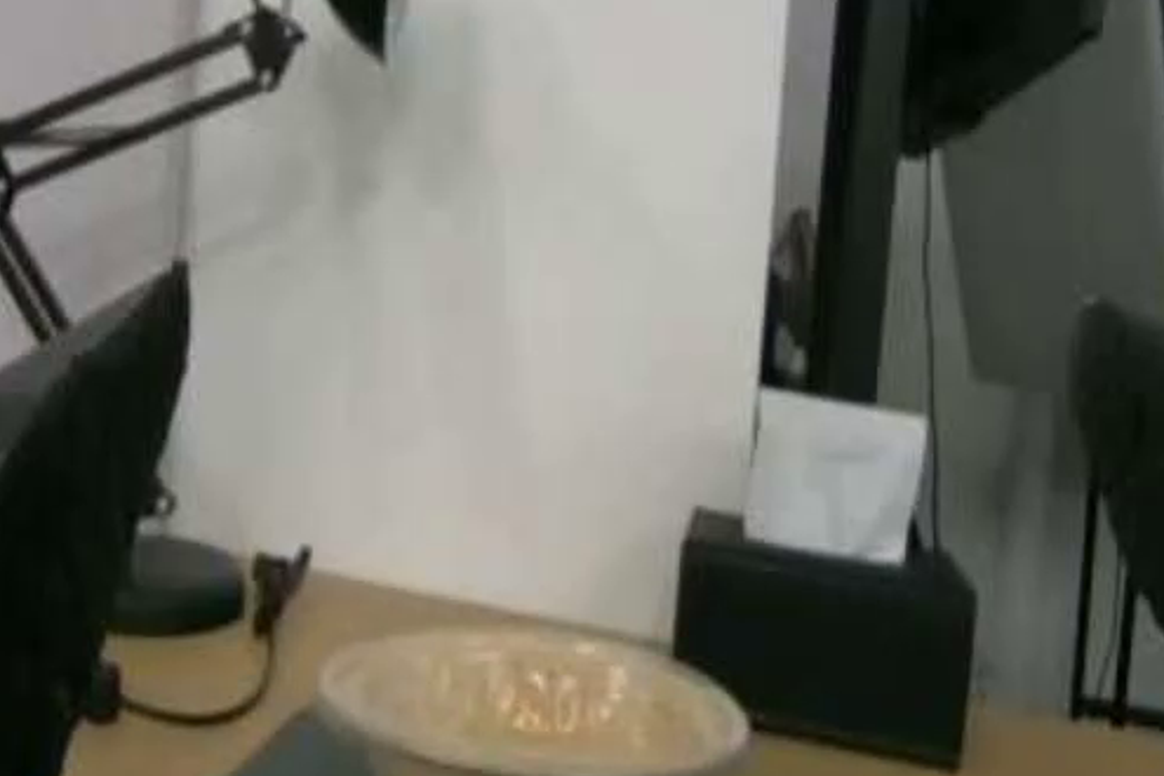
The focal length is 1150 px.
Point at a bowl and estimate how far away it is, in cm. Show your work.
Position in the image: (574, 774)
Edges: (370, 760), (734, 760)
Apparent span = 734 - 370 = 364 px
Real span ≈ 16.9 cm
Distance = focal length · real span / apparent span = 1150 · 16.9 / 364 = 53.4 cm
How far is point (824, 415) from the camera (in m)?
0.857
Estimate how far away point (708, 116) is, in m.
0.956
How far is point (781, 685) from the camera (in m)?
0.783
